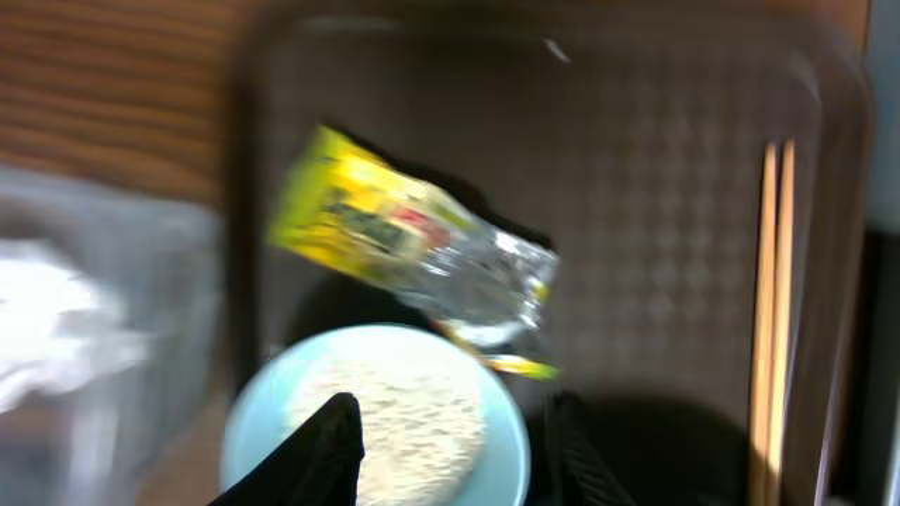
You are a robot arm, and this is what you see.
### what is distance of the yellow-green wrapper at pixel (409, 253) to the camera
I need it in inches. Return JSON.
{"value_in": 8.2}

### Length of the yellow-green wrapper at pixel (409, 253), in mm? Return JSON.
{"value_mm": 136}

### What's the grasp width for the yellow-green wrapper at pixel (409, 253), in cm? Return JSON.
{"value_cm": 5.3}

